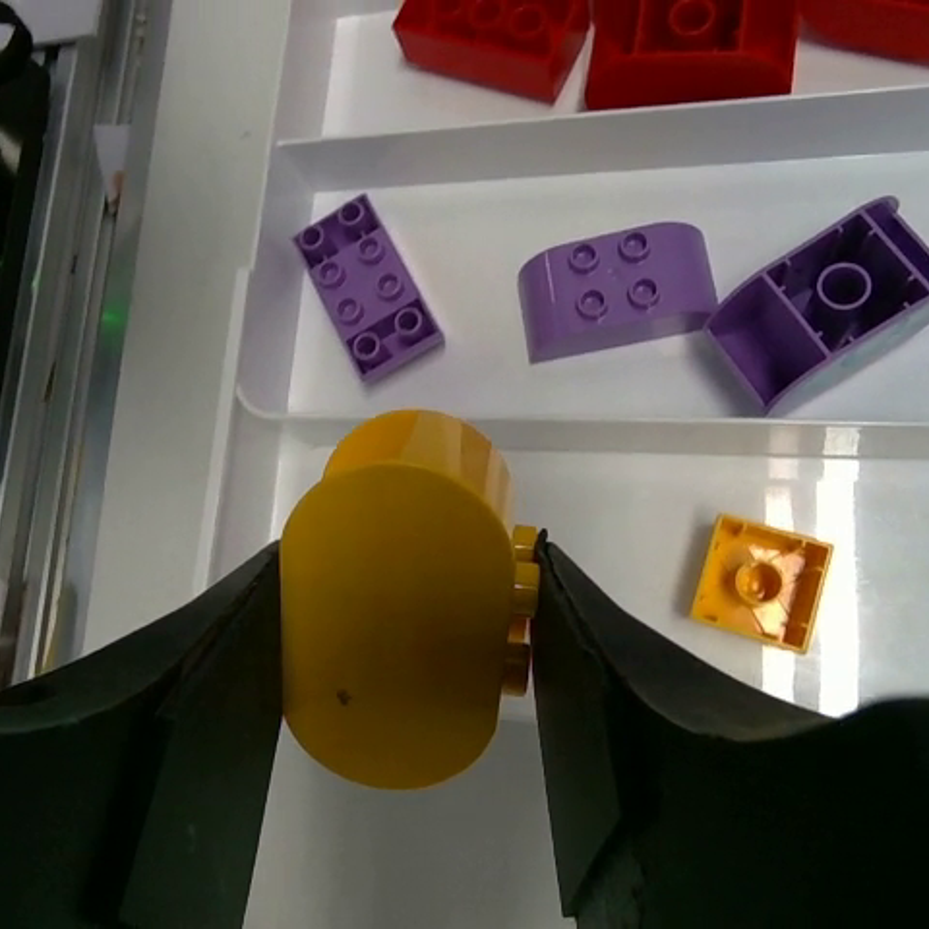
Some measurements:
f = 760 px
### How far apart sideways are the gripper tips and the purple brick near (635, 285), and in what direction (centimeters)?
Just about 6.4 cm to the right.

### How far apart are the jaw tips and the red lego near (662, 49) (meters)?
0.184 m, roughly.

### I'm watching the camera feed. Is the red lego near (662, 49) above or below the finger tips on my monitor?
The red lego near (662, 49) appears above the finger tips in the picture.

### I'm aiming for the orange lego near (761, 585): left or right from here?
Right.

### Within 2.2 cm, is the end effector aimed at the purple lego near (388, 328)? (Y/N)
N

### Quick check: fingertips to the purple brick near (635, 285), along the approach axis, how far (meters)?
0.113 m from the fingertips.

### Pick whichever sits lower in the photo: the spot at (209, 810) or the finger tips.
The spot at (209, 810) is lower in the photo.

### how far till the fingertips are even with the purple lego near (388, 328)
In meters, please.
Approx. 0.125 m.

